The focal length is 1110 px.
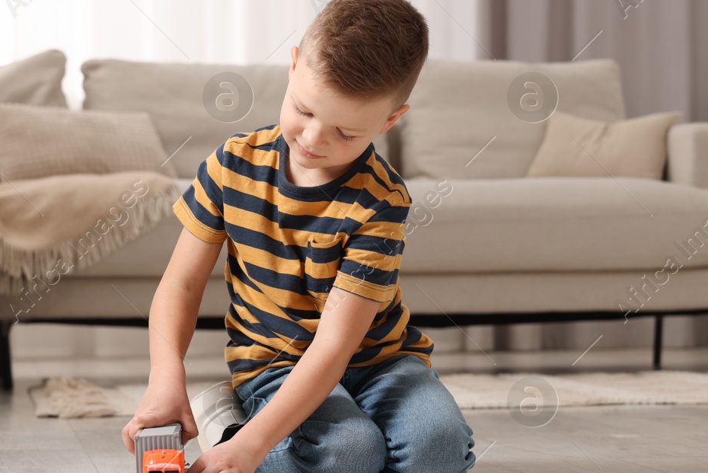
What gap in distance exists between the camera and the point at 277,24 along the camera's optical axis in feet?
12.3

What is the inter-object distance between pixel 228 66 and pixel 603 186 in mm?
1175

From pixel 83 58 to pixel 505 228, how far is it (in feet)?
5.57

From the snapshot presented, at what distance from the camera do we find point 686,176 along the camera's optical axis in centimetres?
291

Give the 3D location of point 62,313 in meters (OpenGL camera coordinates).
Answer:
(-0.64, -0.17, -2.44)

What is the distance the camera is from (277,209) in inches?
48.9

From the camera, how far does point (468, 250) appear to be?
8.35 feet

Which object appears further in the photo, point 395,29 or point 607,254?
point 607,254

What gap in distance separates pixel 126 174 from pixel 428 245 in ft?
2.32

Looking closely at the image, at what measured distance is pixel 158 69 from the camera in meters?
3.15

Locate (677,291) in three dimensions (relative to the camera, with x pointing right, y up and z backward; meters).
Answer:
(0.78, -0.13, -2.65)

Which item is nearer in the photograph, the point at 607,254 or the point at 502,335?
the point at 607,254

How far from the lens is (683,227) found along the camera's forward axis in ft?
8.56

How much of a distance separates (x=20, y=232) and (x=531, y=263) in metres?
1.15

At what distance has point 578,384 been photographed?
238cm

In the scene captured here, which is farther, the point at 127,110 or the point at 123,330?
the point at 123,330

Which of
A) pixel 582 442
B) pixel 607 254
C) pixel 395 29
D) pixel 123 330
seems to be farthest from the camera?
pixel 123 330

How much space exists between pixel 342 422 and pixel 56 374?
5.83 feet

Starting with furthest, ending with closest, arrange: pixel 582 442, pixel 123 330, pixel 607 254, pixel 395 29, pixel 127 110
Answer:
pixel 123 330 > pixel 127 110 > pixel 607 254 > pixel 582 442 > pixel 395 29

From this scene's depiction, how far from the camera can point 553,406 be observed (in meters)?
2.03

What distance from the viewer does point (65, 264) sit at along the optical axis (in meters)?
2.37

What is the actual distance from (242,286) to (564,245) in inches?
56.1

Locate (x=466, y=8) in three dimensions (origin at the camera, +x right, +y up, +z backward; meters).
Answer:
(0.40, 0.81, -3.94)
